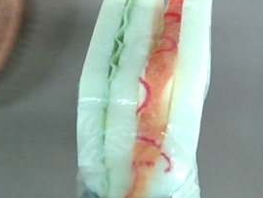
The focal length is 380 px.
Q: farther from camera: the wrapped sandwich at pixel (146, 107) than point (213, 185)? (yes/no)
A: No
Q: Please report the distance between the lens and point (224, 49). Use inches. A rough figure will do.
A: Approx. 14 inches
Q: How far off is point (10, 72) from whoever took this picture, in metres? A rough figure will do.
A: Approx. 0.43 metres
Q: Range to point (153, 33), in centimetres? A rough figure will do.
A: Approx. 15 centimetres
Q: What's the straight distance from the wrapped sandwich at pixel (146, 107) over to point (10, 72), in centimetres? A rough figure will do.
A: Approx. 33 centimetres
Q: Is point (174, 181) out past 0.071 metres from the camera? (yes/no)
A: Yes
